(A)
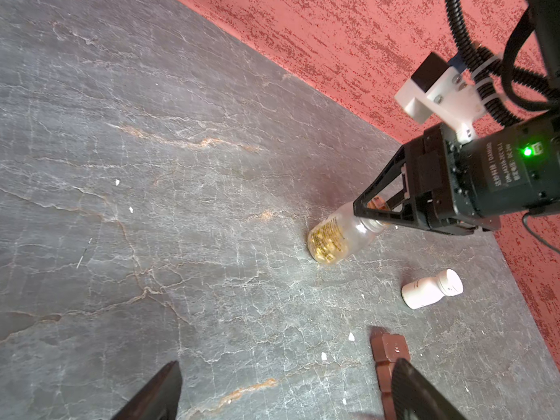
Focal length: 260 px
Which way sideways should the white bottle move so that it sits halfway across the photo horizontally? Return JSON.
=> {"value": "left"}
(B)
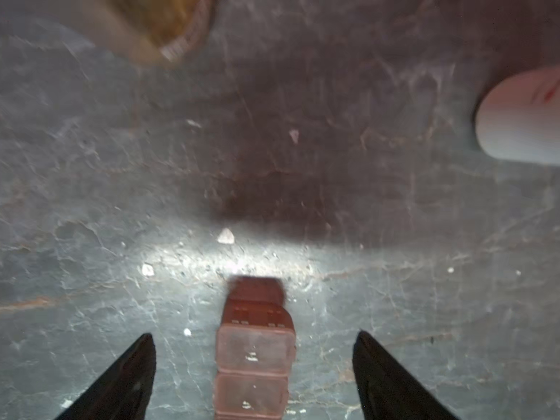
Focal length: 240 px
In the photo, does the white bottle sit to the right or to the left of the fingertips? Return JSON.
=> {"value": "right"}
